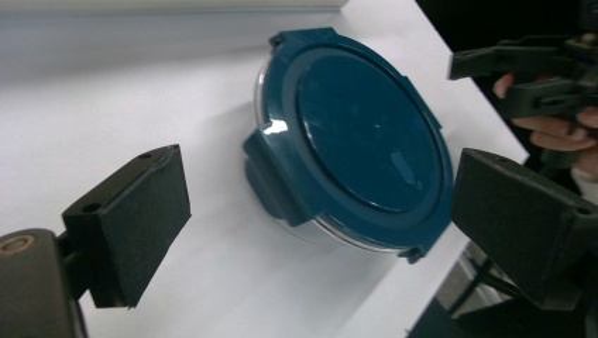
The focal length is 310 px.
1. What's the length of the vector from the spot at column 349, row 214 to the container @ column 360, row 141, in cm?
4.5cm
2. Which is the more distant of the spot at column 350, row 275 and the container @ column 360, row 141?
I'd go with the spot at column 350, row 275.
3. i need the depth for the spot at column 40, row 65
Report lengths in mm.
Around 169mm.
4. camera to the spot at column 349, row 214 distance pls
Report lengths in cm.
Approximately 15.1cm.
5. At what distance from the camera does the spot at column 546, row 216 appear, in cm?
It's roughly 6.9cm from the lens.
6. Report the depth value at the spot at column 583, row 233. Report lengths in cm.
I'd say 6.4cm.
